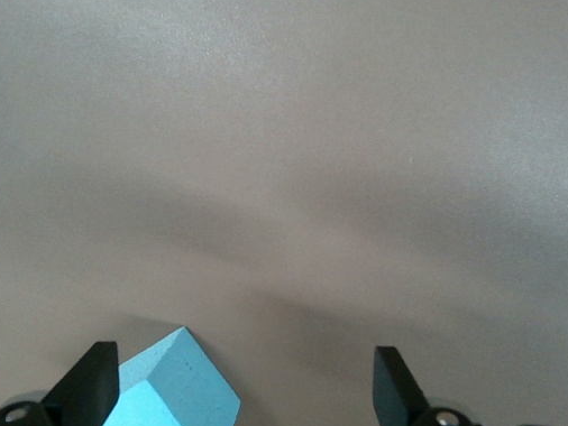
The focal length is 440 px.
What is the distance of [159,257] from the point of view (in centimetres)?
25.9

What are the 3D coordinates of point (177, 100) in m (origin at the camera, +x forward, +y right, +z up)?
(0.238, -0.059, 0.062)

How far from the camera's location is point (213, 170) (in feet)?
0.805

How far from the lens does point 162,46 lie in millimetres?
232

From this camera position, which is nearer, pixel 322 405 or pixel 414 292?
pixel 414 292

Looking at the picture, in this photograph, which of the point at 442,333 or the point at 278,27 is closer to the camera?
the point at 278,27

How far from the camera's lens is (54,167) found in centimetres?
25.2

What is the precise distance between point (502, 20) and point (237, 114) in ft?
0.470

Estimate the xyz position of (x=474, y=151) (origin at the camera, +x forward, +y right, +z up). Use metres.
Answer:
(0.233, 0.101, 0.033)

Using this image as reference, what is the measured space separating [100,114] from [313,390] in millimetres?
208

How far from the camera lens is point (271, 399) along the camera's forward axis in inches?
10.83

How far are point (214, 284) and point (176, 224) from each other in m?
0.042

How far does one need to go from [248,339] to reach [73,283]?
4.50 inches

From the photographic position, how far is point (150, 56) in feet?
0.767

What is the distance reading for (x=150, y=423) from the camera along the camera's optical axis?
21.5 cm

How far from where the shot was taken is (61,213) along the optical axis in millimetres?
258

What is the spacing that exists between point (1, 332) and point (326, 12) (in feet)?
0.922

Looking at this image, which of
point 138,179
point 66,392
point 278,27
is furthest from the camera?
point 138,179

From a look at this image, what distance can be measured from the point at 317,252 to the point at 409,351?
8.2 cm

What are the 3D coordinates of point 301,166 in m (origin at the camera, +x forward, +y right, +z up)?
(0.241, 0.010, 0.026)

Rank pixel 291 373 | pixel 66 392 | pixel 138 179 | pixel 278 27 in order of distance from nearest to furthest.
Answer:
pixel 66 392, pixel 278 27, pixel 138 179, pixel 291 373

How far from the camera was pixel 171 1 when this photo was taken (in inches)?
8.93
